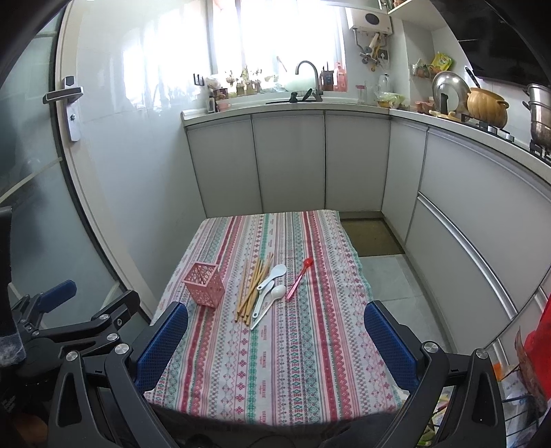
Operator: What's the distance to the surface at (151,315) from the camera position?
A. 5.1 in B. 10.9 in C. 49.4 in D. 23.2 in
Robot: D.
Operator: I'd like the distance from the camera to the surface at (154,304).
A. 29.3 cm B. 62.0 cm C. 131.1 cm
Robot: B.
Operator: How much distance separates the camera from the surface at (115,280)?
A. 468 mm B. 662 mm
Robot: A.
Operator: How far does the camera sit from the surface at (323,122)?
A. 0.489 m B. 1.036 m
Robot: B.
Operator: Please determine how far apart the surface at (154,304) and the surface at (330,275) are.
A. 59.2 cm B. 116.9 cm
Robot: A.
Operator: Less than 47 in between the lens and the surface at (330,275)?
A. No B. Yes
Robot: B.
